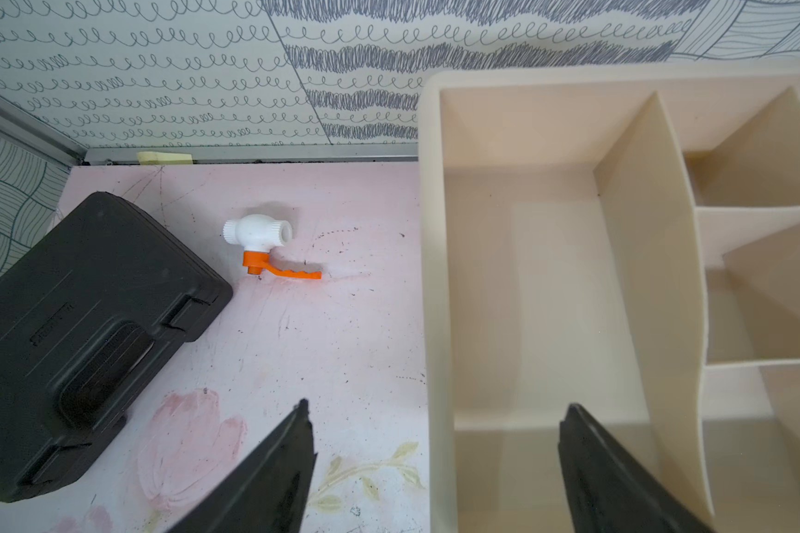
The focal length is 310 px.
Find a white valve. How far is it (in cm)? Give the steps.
Position in the image: (257, 231)
Opposite edges: (255, 251), (259, 214)
Size in pixels = sqrt((259 - 255)**2 + (251 - 214)**2) = 37 px
True size ~ 4.2 cm
Depth = focal length * true size / size in pixels = 310 * 4.2 / 37 = 35.2 cm
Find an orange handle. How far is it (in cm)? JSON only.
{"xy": [257, 260], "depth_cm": 36.8}
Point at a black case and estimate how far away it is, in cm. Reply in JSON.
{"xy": [109, 293], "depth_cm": 31.6}
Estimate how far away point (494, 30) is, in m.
0.308
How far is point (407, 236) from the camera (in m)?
0.402
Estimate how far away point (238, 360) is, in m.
0.356
